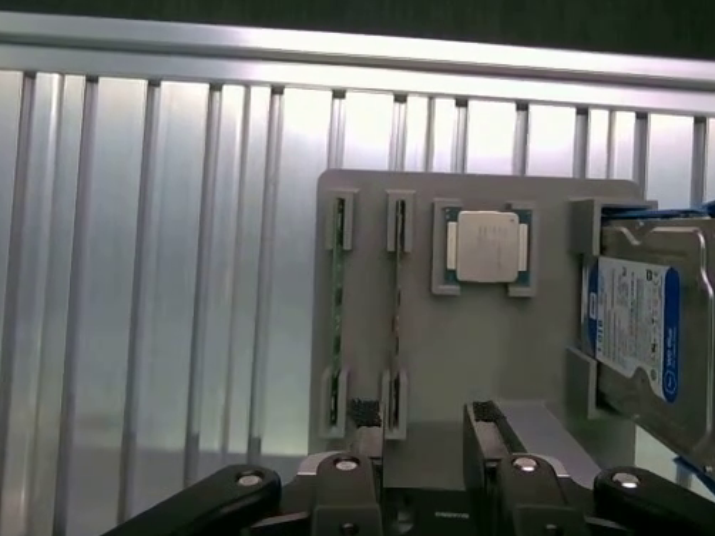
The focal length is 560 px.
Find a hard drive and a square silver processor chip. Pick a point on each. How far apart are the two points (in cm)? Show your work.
Hard drive: pixel (688, 355), depth ≈ 23.0 cm
Square silver processor chip: pixel (486, 234), depth ≈ 34.1 cm
Gap in the image plane ≈ 8.0 cm
Depth gap = 34.1 − 23.0 = 11.1 cm
Straight-line distance = √(gap in the image plane² + depth gap²) = √(8.0² + 11.1²) = 13.7 cm
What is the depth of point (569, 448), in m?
0.281
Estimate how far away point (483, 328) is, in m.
0.352
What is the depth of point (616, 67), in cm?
36.9
